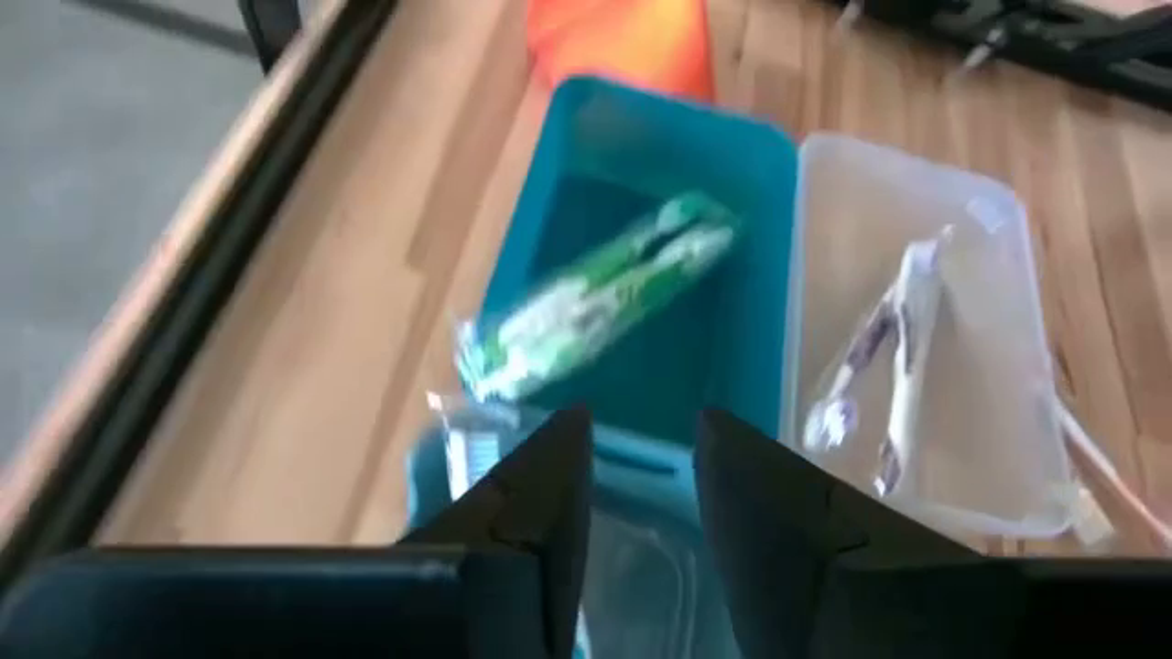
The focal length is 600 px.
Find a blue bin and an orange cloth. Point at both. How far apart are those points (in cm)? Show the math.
Blue bin: at (636, 147), depth ≈ 32.8 cm
Orange cloth: at (632, 43), depth ≈ 33.0 cm
Offset across the image ≈ 6.0 cm
Depth offset = 33.0 - 32.8 = 0.2 cm
Straight-line distance = √(offset across the image² + depth offset²) = √(6.0² + 0.2²) = 6.0 cm
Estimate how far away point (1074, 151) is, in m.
0.443
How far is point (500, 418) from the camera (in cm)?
19.9
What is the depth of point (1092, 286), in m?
0.389
